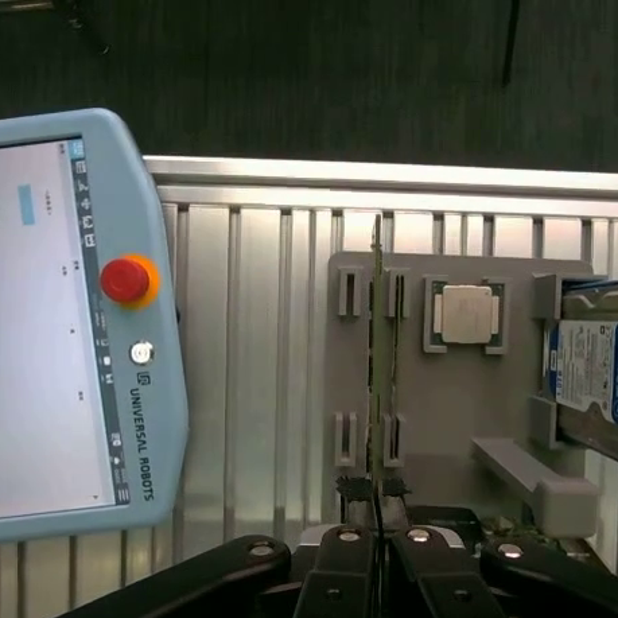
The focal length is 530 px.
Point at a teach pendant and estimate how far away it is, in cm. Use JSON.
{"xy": [30, 325], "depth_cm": 37.2}
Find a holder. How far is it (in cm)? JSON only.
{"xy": [439, 405], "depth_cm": 41.2}
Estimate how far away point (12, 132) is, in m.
0.37
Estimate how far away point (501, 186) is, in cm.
42.1
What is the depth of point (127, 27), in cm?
123.1
